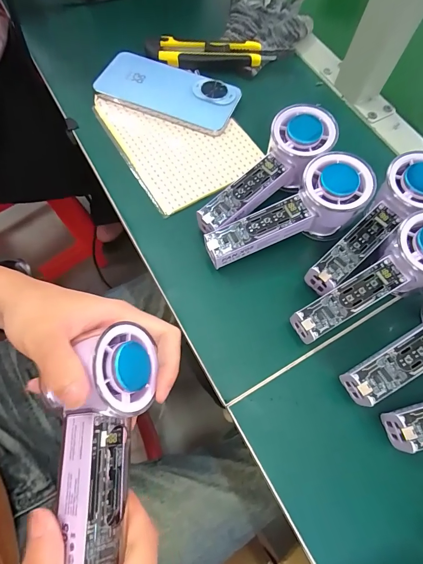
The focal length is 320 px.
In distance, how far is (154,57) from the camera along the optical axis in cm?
38.6

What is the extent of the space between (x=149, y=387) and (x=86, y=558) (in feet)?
0.298

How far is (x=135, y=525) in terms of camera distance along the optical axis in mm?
186

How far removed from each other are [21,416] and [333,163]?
440mm

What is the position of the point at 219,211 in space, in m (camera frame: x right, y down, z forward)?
(0.007, -0.062, 0.287)

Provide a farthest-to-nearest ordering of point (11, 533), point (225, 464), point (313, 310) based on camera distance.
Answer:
point (225, 464)
point (11, 533)
point (313, 310)

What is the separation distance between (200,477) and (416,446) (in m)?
0.307

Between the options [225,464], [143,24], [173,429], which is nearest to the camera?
[225,464]

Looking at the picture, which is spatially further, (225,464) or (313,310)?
(225,464)

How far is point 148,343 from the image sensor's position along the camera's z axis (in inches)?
8.96

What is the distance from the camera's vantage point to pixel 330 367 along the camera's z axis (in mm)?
269

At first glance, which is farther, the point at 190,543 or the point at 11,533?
the point at 190,543

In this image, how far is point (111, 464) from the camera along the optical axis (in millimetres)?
195

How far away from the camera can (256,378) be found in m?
0.265

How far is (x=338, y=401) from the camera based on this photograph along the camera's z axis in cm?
26.4

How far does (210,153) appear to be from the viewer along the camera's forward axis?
348mm

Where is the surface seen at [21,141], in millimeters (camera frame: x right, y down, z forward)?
(-348, -257, 592)

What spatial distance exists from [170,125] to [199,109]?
0.038 m

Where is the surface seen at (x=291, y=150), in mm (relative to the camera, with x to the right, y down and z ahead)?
(71, -116, 288)

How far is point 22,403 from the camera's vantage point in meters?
0.397

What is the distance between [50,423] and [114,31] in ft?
1.825

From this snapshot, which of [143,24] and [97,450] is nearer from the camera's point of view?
[97,450]

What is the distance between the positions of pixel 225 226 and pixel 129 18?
407 mm
